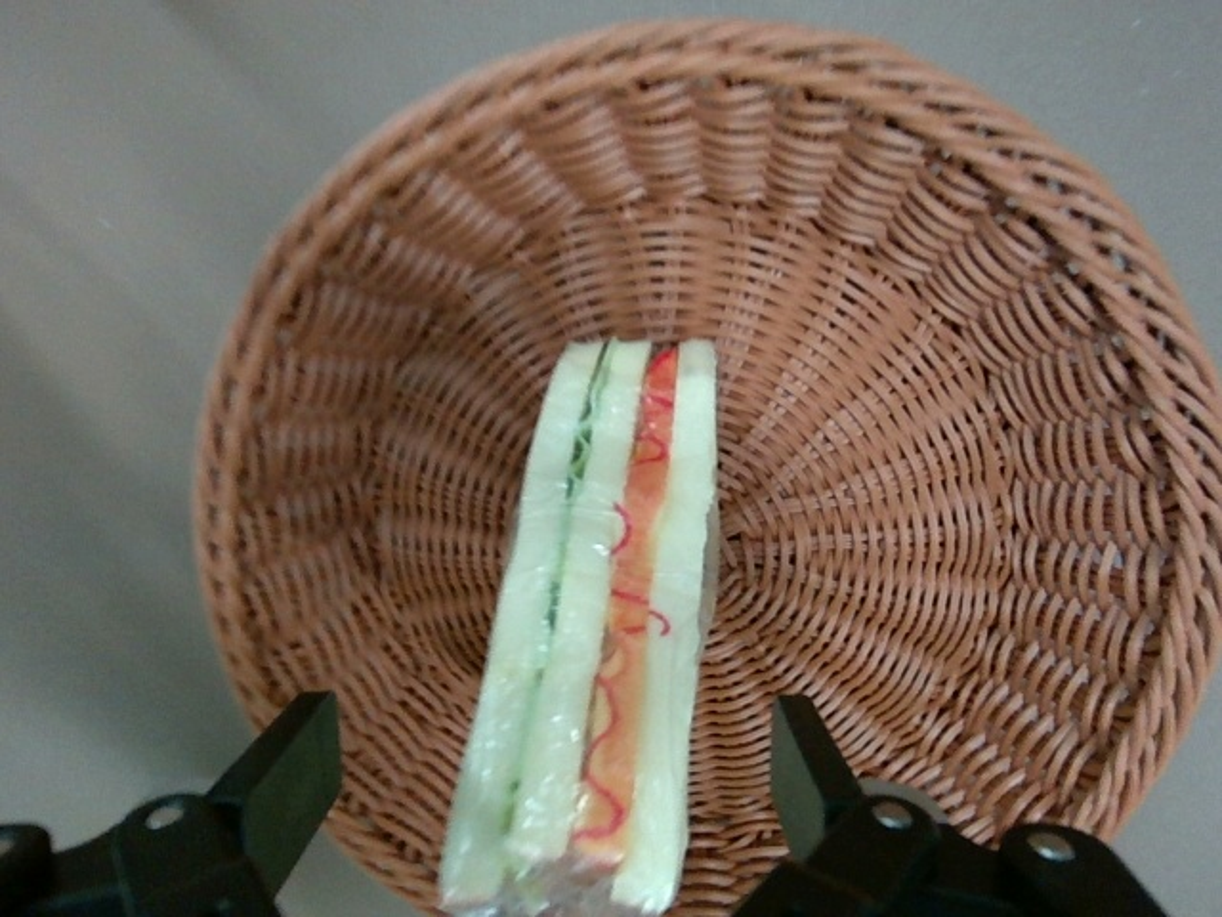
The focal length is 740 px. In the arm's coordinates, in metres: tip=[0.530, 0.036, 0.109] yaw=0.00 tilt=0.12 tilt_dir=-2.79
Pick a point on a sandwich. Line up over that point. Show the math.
Sandwich: at (610, 631)
Going straight down, the gripper lands at: (563, 700)
Offset right in the picture ≈ 0.009 m
Offset up in the picture ≈ 0.011 m
Picture right, in the arm's axes = (cos(yaw), sin(yaw)) = (cos(0.00), sin(0.00)) = (1.000, 0.000)
Picture up, in the arm's axes = (-sin(yaw), cos(yaw)) = (0.000, 1.000)
Move = offset right · picture right + offset up · picture up = 0.009 · (1.000, 0.000) + 0.011 · (0.000, 1.000) = (0.009, 0.011) m
Goal = tip + move = (0.530, 0.036) + (0.009, 0.011) = (0.539, 0.047) m
Length of the move = √(0.009² + 0.011²) = 0.014 m
Lined up already (within 0.02 m)? 0.014 < 0.02, so yes
